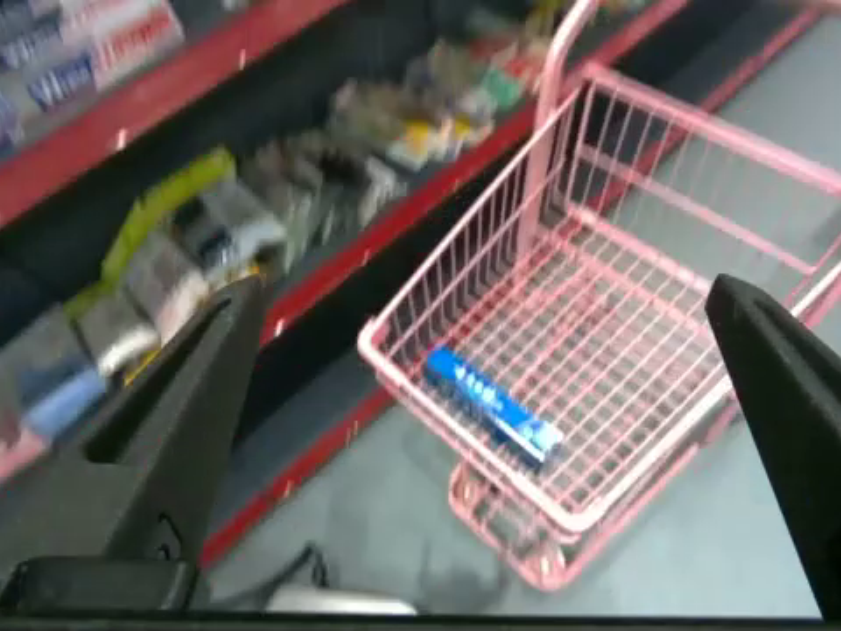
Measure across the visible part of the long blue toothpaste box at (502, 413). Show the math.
Real size ~ 19.8 cm
Endpoints: (427, 357), (552, 451)
Size in pixels = sqrt((552 - 427)**2 + (451 - 357)**2) = 156 px
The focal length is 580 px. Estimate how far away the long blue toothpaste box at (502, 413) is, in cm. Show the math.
Distance from the camera = focal length * real size / size in pixels = 580 * 19.8 / 156 = 73.6 cm
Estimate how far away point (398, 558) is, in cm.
124.9
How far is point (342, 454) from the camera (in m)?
1.360
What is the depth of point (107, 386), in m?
0.921
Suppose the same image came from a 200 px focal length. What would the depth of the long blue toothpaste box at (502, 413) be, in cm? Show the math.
Distance from the camera = focal length * real size / size in pixels = 200 * 19.8 / 156 = 25.4 cm
